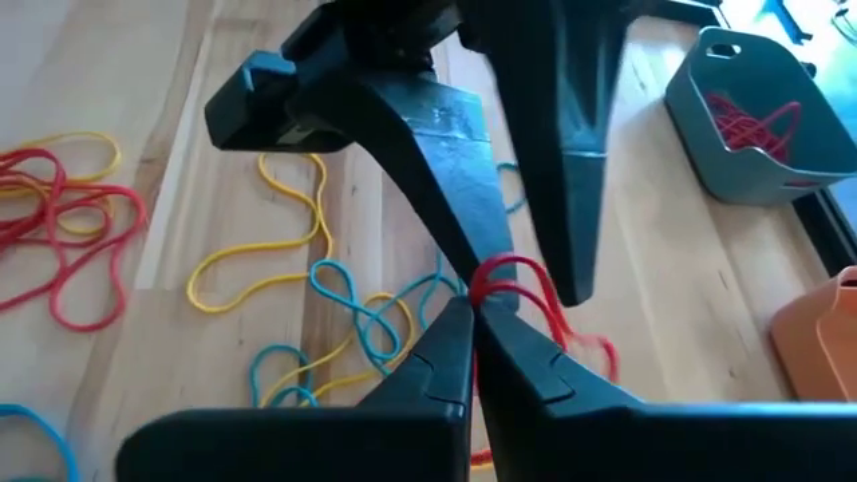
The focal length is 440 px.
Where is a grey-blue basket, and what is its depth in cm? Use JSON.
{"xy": [739, 66], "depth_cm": 40.7}
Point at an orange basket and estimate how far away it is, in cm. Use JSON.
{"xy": [813, 326], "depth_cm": 26.9}
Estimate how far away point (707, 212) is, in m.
0.351
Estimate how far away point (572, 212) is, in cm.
9.5
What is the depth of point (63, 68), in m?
0.277
